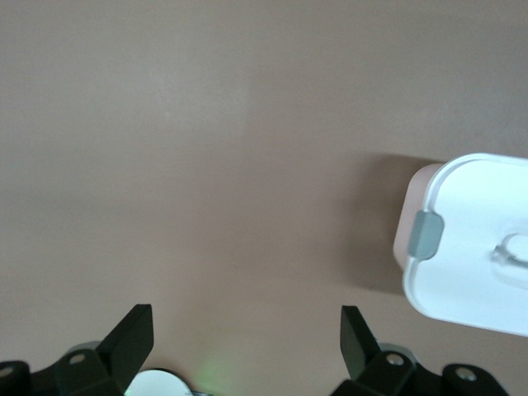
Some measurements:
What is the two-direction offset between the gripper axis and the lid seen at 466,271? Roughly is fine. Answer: 285 millimetres to the right, then 58 millimetres down
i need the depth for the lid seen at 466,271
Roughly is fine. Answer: 436 millimetres
